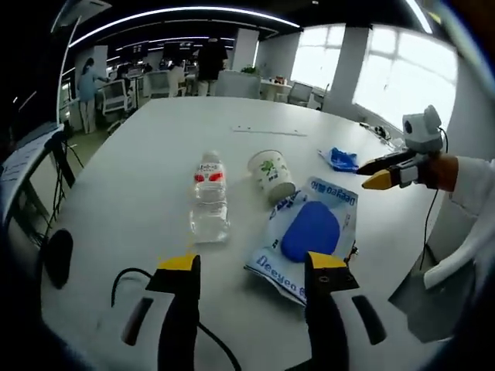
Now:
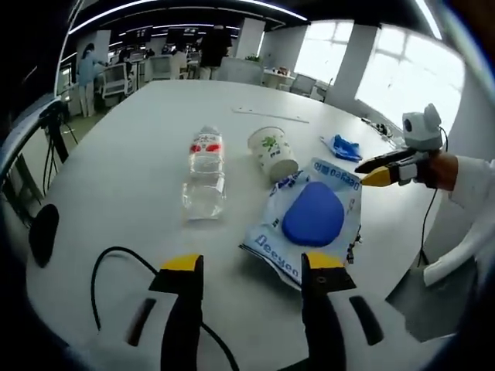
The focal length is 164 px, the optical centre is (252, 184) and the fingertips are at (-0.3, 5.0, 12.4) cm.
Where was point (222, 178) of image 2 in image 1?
[225, 206]
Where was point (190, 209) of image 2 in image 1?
[197, 234]
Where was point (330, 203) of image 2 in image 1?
[326, 221]
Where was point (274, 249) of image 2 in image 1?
[274, 267]
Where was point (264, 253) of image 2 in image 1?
[265, 272]
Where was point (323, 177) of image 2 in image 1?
[320, 195]
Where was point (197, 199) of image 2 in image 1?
[203, 224]
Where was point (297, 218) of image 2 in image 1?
[295, 237]
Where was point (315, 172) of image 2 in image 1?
[312, 191]
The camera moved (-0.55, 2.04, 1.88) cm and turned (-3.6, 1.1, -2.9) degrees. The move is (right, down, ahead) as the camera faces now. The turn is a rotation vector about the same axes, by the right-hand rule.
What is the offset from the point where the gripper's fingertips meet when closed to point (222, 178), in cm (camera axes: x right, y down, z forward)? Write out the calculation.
Same point in image 1: (225, 206)
Lens distortion: small
With the camera's turn undone = (225, 206) rotated by (3.6, -1.1, 2.9) degrees = (221, 194)
Parallax in y = 194 - 178 = 16 px
Pixels from centre = 194 - 184 = 10 px
Depth = (focal length * move down - pixels from centre * move ahead) / parallax = (164 * 2.04 - 10 * 1.88) / 16 = (334.56 - 18.8) / 16 = 315.76 / 16 = 19.7 cm
Right of the camera = (x - centre x) * depth / focal length = (222 - 252) * 19.7 / 164 = -3.6 cm
Down from the camera = (y - centre y) * depth / focal length = (178 - 184) * 19.7 / 164 = -0.7 cm
From the fingertips = (right, down, depth) - fingertips = (-3.6, -0.7, 19.7) - (-0.3, 5.0, 12.4) = (-3.3, -5.7, 7.3) cm
Between the fingers? no
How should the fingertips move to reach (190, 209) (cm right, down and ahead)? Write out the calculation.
Same point in image 1: (197, 234)
Lens distortion: too large to triangulate
Depth by eye: about 18.8 cm
Right of the camera: about -7.5 cm
Down from the camera: about 3.1 cm
From the fingertips = (right, down, depth) - fingertips = (-7.5, 3.1, 18.8) - (-0.3, 5.0, 12.4) = (-7.2, -1.9, 6.4) cm
Between the fingers? no
